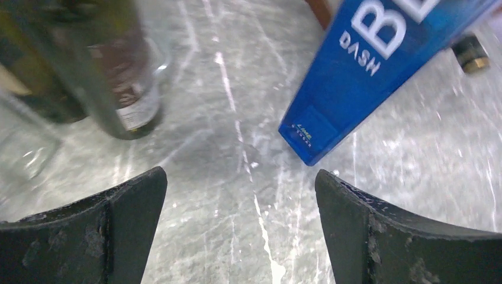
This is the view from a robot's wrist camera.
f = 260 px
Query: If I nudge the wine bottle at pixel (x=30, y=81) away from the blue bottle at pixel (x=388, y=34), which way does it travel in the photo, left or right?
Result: left
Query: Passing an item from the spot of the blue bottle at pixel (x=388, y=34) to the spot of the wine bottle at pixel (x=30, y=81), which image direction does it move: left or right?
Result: left
